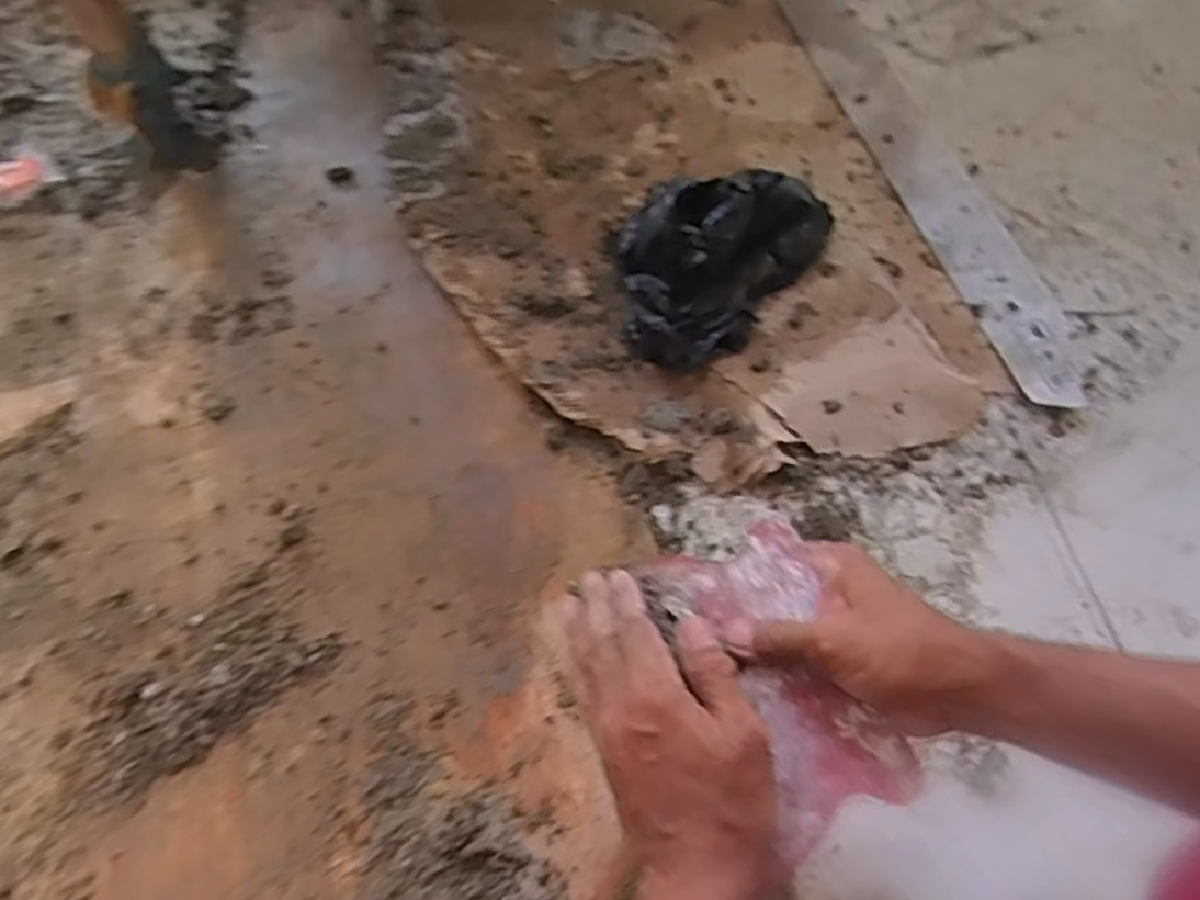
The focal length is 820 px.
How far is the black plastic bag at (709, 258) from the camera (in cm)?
81.0
